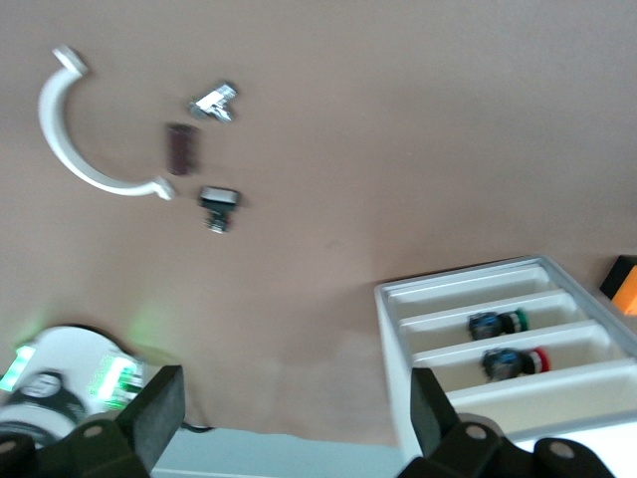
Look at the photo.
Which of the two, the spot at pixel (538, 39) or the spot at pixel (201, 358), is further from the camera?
the spot at pixel (201, 358)
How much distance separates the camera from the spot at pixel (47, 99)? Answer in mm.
about 447 millimeters
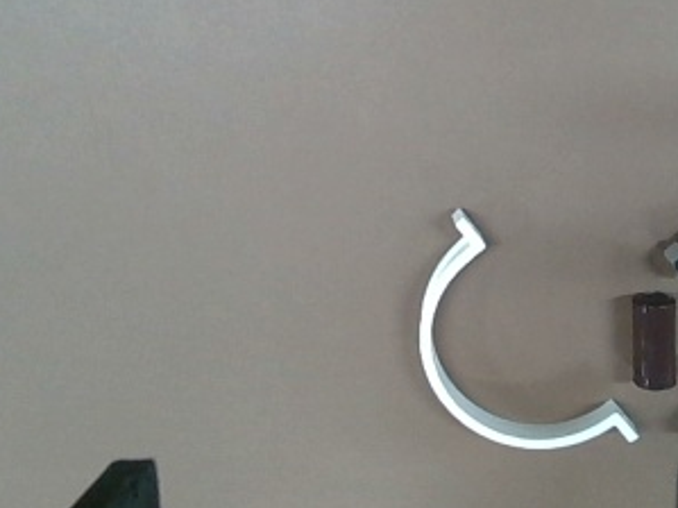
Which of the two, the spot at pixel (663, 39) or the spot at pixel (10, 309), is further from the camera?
the spot at pixel (10, 309)
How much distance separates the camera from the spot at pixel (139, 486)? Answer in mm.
about 162 millimeters
